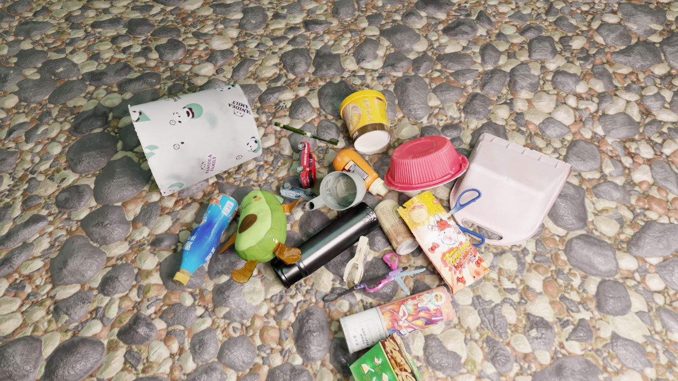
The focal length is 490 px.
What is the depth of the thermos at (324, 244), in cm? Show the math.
Edges: (277, 276), (374, 212)
True size across the view ~ 25.2 cm
Size in pixels = sqrt((374 - 277)**2 + (276 - 212)**2) = 116 px
Depth = focal length * true size / size in pixels = 490 * 25.2 / 116 = 106.4 cm
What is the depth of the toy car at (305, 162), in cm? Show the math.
Edges: (306, 141), (306, 188)
True size across the view ~ 11.4 cm
Size in pixels = 188 - 141 = 47 px
Depth = focal length * true size / size in pixels = 490 * 11.4 / 47 = 118.9 cm
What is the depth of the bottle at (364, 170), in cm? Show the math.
Edges: (335, 155), (388, 190)
True size across the view ~ 14.9 cm
Size in pixels = sqrt((388 - 335)**2 + (190 - 155)**2) = 64 px
Depth = focal length * true size / size in pixels = 490 * 14.9 / 64 = 114.1 cm
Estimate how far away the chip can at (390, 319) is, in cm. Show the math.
Edges: (344, 335), (451, 299)
True size across the view ~ 21.9 cm
Size in pixels = sqrt((451 - 344)**2 + (335 - 299)**2) = 113 px
Depth = focal length * true size / size in pixels = 490 * 21.9 / 113 = 95.0 cm
